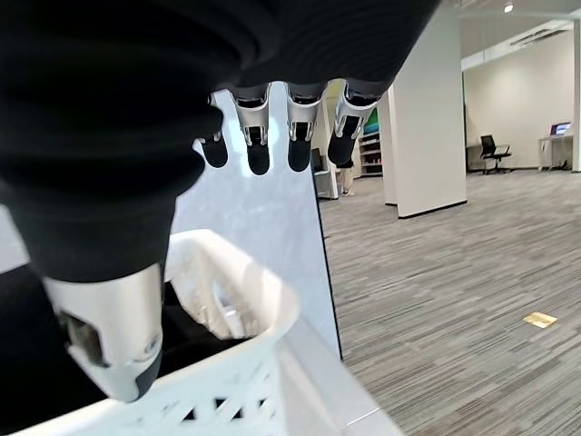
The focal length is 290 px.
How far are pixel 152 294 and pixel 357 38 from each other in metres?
0.07

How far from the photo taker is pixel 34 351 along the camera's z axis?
0.12m

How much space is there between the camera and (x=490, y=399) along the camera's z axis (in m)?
1.02

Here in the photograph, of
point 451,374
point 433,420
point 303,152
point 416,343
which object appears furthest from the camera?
point 416,343

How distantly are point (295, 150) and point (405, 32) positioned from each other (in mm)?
112

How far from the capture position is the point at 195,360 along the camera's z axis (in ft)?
0.47

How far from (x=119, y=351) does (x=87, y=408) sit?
0.06 metres

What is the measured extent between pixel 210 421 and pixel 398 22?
0.15 m

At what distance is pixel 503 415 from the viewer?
95.6cm

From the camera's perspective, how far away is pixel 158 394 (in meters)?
0.11

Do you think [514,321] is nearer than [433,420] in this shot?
No

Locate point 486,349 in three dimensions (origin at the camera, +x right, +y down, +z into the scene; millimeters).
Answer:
(916, 513, 1251)

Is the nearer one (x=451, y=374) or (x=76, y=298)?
(x=76, y=298)

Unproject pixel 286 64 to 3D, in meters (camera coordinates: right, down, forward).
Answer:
(0.002, -0.038, 0.066)

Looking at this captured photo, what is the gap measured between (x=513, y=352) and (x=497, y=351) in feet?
0.19

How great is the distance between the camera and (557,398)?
97.8 cm

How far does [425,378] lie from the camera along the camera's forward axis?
116.2 centimetres

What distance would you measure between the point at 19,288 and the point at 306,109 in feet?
0.50

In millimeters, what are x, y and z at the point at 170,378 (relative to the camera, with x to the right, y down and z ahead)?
(-40, 56, 109)

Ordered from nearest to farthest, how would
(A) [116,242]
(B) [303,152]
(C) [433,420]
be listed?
(A) [116,242] → (B) [303,152] → (C) [433,420]

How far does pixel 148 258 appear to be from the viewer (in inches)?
2.56

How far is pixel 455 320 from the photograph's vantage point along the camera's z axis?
1466 millimetres

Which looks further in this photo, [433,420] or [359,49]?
[433,420]
